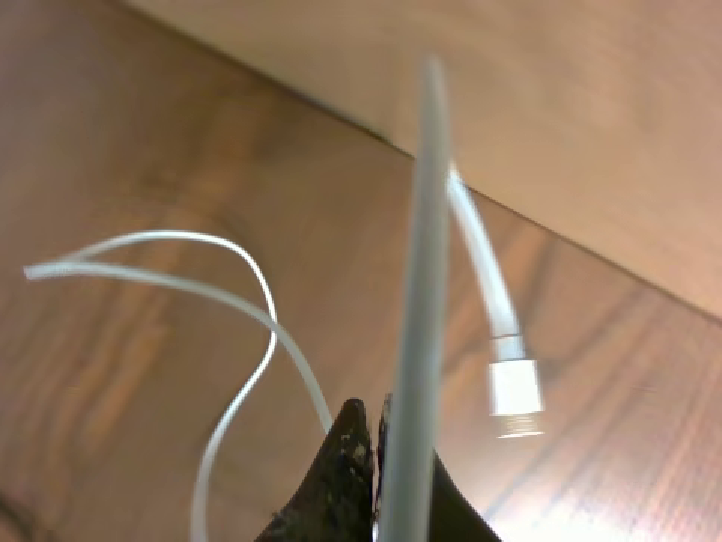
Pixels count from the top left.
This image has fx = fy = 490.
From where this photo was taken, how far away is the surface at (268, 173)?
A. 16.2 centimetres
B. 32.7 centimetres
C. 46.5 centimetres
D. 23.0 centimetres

B

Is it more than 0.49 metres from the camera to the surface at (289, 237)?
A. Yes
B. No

B

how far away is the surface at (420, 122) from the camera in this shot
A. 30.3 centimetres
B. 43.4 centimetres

A

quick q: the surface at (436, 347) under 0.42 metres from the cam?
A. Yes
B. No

A

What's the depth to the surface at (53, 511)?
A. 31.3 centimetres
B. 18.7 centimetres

A

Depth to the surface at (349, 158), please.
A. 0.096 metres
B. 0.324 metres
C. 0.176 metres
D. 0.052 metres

B

